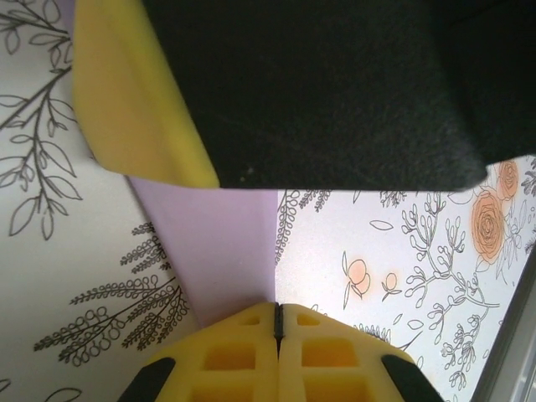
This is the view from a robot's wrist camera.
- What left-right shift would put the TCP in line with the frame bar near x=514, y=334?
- 16.0 centimeters to the right
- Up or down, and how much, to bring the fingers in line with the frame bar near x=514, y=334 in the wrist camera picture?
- 10.2 centimeters down
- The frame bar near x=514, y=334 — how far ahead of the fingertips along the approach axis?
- around 8.6 centimeters
